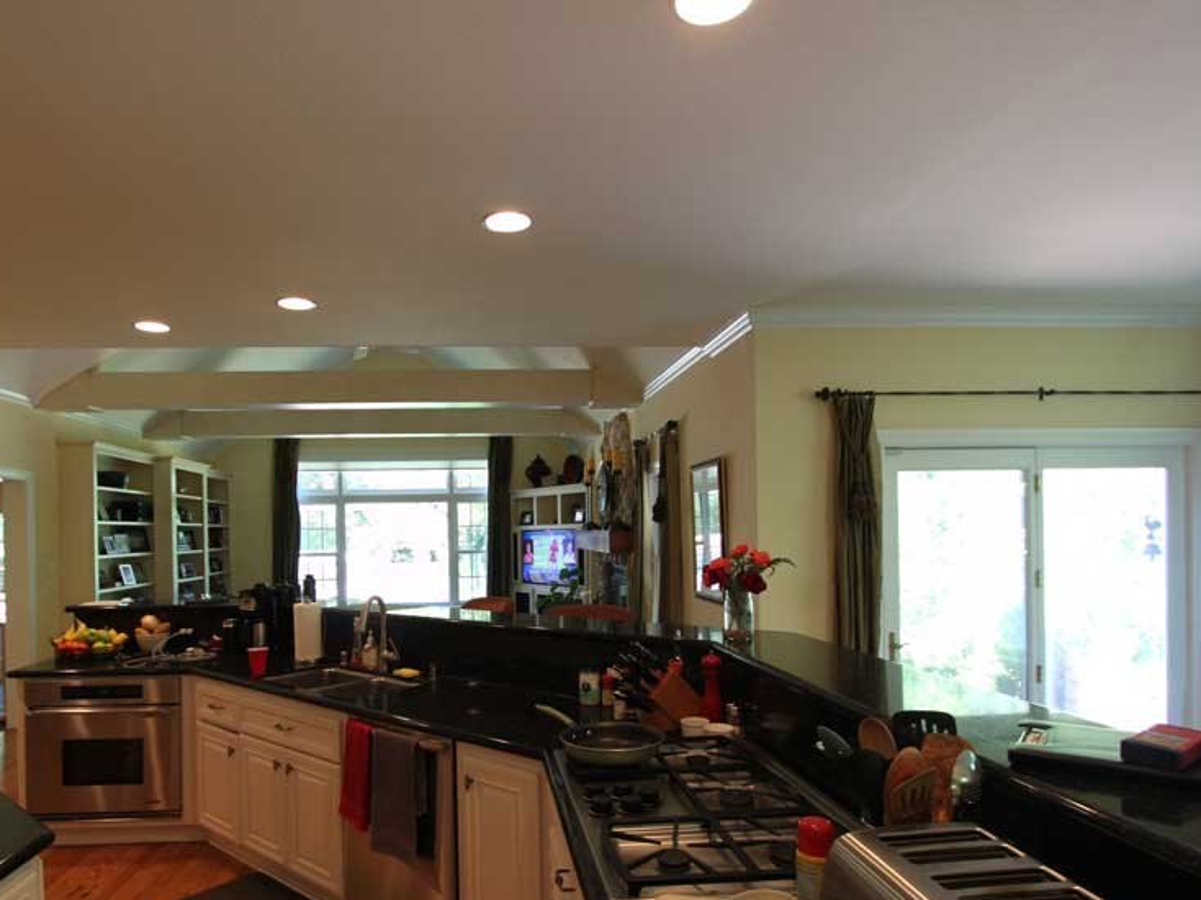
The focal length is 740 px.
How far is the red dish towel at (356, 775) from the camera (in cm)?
258.6
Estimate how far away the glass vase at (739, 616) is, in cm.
252.5
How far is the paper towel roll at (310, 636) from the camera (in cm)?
360.0
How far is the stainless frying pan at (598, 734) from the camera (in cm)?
197.6
